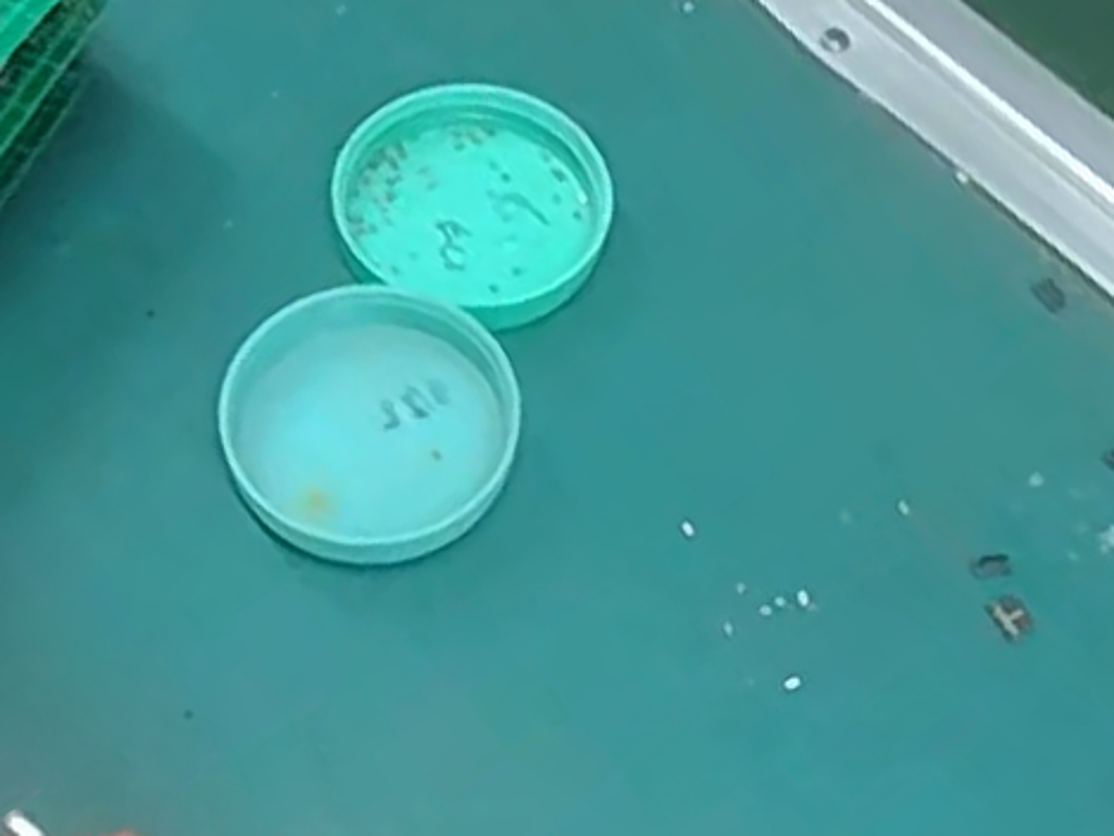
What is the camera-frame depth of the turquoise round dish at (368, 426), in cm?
32.5
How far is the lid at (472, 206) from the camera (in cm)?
36.1
